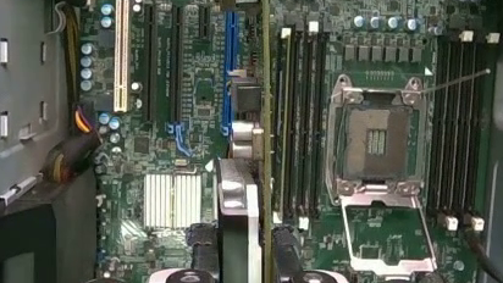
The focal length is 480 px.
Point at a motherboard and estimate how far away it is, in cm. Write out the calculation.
Pixel: (381, 37)
Endpoints: (93, 107), (489, 113)
Span in pixels = sqrt((489 - 93)^2 + (113 - 107)^2) = 396 px
Actual span: about 30.8 cm
Distance = focal length * actual span / span in pixels = 480 * 30.8 / 396 = 37.3 cm
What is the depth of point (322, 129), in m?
0.37
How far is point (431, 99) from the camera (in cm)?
37.4
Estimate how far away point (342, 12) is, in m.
0.37
